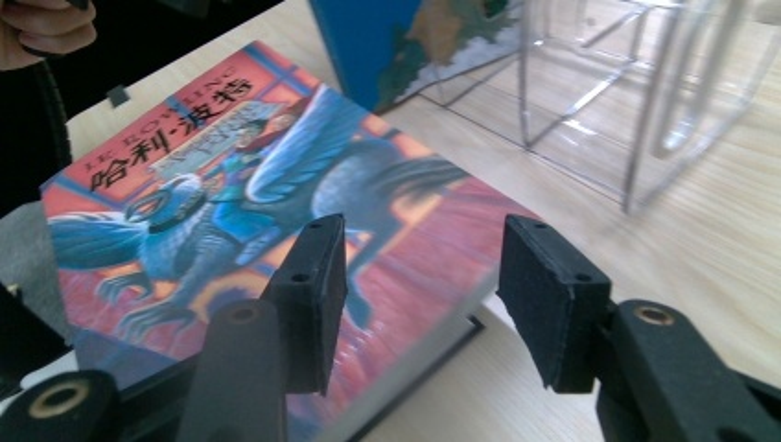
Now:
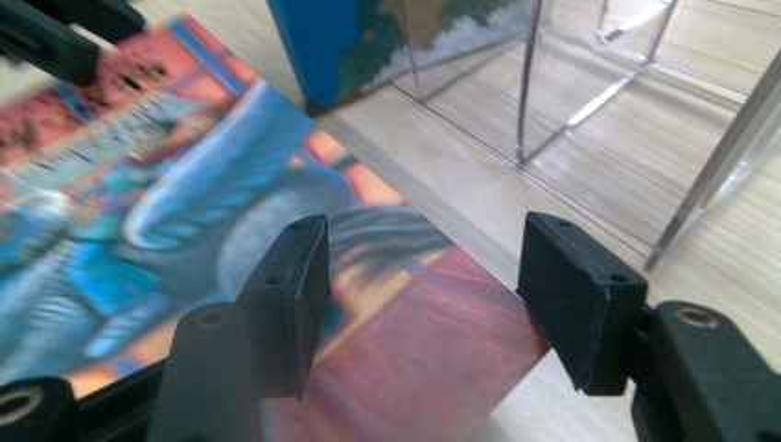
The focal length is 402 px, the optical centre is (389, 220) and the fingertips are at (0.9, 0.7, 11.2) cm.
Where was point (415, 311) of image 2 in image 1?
[445, 216]
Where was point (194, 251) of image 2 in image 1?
[294, 200]
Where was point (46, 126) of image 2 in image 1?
[175, 134]
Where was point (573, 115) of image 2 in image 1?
[570, 107]
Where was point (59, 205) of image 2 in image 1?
[197, 182]
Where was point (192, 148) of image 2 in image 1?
[282, 138]
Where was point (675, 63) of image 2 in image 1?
[653, 60]
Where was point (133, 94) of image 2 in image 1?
[231, 105]
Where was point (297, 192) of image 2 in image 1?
[360, 156]
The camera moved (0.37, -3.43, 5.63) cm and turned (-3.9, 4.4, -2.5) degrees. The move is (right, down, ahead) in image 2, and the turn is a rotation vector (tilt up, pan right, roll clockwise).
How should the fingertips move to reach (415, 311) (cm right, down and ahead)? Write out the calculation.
In image 1: (445, 216)
Lens distortion: small
Without the rotation = (445, 216) rotated by (3.9, -4.4, 2.5) degrees = (415, 190)
Disparity in y = 190 - 311 = -121 px
Pixels from centre = 190 - 220 = -30 px
Depth = (focal length × move down - pixels from centre × move ahead) / disparity = (402 × (-3.43) - (-30) × 5.63) / (-121) = (-1378.86 - (-168.9)) / (-121) = -1209.96 / (-121) = 10.0 cm
Right of the camera = (x - centre x) × depth / focal length = (415 - 389) × 10.0 / 402 = 0.6 cm
Down from the camera = (y - centre y) × depth / focal length = (311 - 220) × 10.0 / 402 = 2.3 cm
Offset = (right, down, depth) - fingertips = (0.6, 2.3, 10.0) - (0.9, 0.7, 11.2) = (-0.3, 1.6, -1.2) cm
Between the fingers? maybe
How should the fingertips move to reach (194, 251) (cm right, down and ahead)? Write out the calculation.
In image 1: (294, 200)
Lens distortion: small
Without the rotation = (294, 200) rotated by (3.9, -4.4, 2.5) degrees = (262, 167)
Disparity in y = 167 - 251 = -84 px
Pixels from centre = 167 - 220 = -53 px
Depth = (focal length × move down - pixels from centre × move ahead) / disparity = (402 × (-3.43) - (-53) × 5.63) / (-84) = (-1378.86 - (-298.39)) / (-84) = -1080.47 / (-84) = 12.9 cm
Right of the camera = (x - centre x) × depth / focal length = (194 - 389) × 12.9 / 402 = -6.3 cm
Down from the camera = (y - centre y) × depth / focal length = (251 - 220) × 12.9 / 402 = 1.0 cm
Offset = (right, down, depth) - fingertips = (-6.3, 1.0, 12.9) - (0.9, 0.7, 11.2) = (-7.2, 0.3, 1.7) cm
Between the fingers? no
